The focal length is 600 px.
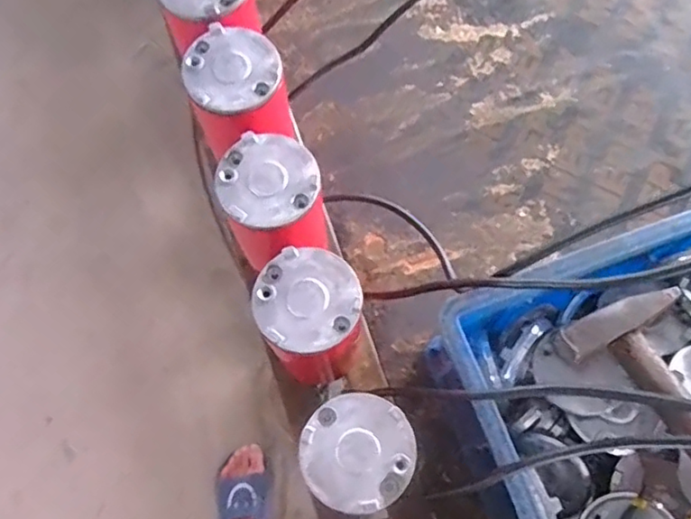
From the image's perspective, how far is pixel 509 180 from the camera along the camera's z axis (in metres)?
0.634

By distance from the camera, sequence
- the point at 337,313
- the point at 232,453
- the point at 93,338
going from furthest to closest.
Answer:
1. the point at 93,338
2. the point at 232,453
3. the point at 337,313

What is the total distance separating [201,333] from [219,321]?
5.1 cm

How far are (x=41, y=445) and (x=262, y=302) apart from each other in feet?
3.961

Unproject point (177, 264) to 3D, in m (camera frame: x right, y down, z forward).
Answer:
(-0.409, 0.015, 1.495)

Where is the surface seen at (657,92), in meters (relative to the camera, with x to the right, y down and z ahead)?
(0.349, -0.187, 0.667)

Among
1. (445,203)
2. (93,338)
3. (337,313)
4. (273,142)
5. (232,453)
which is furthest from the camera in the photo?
(93,338)

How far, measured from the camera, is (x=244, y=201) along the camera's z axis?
0.453 meters

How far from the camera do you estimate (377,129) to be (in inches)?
26.01

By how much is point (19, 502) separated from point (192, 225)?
73.2 cm

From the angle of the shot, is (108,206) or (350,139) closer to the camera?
(350,139)

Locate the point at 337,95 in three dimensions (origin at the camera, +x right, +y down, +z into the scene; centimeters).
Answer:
(-0.8, -17.9, 67.0)

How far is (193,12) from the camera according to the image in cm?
50.8

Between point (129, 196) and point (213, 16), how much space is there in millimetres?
1102

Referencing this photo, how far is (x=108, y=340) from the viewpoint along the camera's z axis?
1.466 meters

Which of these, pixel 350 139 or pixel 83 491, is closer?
pixel 350 139

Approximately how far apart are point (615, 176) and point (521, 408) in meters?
0.299

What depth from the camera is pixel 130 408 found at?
4.601 ft

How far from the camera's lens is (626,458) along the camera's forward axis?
44.9cm

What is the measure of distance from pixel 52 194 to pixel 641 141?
135.0cm

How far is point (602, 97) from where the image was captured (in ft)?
2.180

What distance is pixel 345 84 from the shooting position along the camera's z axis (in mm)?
675
